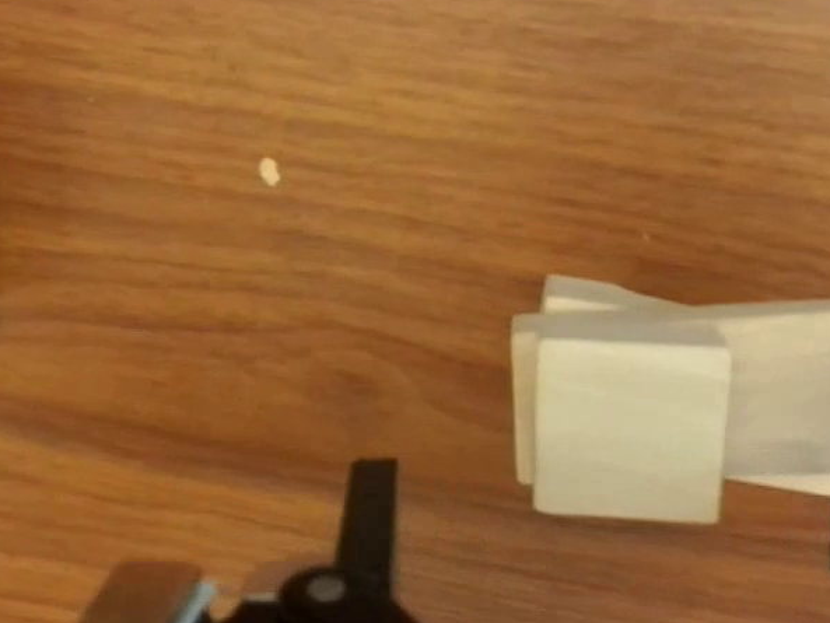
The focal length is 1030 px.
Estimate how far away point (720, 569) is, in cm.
23.1
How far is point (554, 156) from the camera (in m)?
0.21
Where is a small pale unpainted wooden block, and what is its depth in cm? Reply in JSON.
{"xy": [633, 374], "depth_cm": 18.1}
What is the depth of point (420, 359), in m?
0.23
